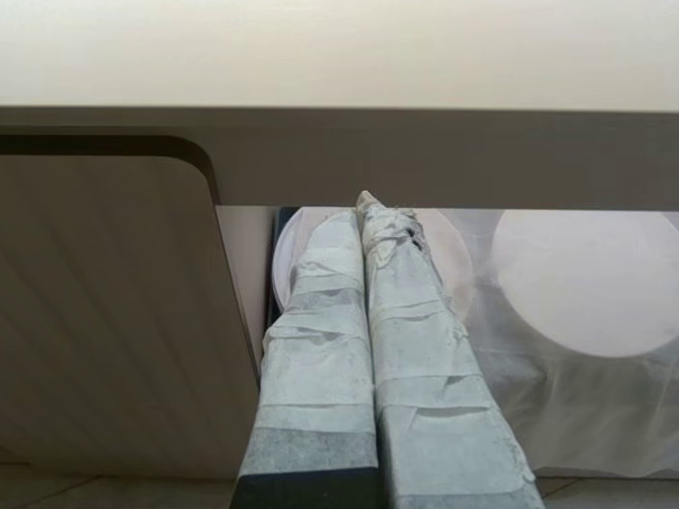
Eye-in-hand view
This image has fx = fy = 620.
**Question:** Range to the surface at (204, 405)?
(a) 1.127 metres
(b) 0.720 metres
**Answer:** (b) 0.720 metres

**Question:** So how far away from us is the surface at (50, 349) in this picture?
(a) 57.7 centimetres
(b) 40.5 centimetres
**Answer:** (a) 57.7 centimetres

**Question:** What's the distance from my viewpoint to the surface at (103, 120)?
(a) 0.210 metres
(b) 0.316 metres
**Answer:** (b) 0.316 metres

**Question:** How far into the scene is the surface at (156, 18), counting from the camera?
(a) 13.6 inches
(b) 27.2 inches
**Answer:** (a) 13.6 inches

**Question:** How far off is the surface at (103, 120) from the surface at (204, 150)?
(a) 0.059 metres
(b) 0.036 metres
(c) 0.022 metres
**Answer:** (a) 0.059 metres

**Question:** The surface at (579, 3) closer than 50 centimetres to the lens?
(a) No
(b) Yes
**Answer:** (b) Yes

